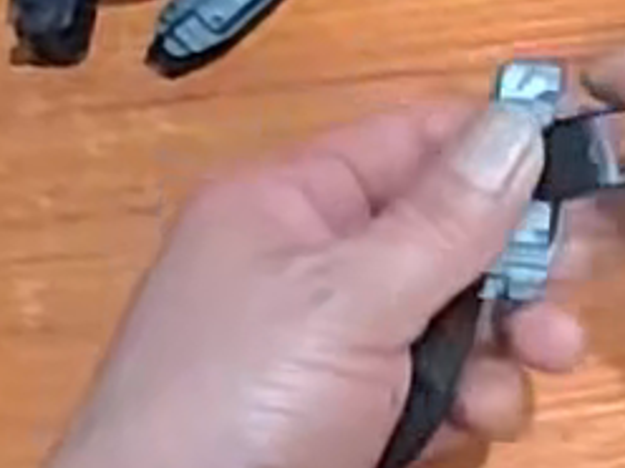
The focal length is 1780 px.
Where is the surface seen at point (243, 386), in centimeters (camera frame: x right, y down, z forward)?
(-1.2, 2.7, 31.8)

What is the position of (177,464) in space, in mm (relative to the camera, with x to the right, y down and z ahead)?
(-23, 39, 312)

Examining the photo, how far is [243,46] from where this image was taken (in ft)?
1.467

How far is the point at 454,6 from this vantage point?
0.454 meters

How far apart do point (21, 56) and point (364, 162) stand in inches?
4.55

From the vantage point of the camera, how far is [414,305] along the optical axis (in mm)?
336

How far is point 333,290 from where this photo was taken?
33.0 centimetres

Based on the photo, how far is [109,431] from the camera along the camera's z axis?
12.48 inches

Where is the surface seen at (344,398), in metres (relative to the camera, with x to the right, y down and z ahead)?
(0.006, 0.030, 0.325)

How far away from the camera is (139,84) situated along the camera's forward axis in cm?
44.4

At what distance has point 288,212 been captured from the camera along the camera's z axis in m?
0.352

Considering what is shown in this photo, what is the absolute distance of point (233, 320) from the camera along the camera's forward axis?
326mm

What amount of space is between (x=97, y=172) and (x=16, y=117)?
0.081ft

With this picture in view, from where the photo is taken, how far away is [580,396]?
400mm
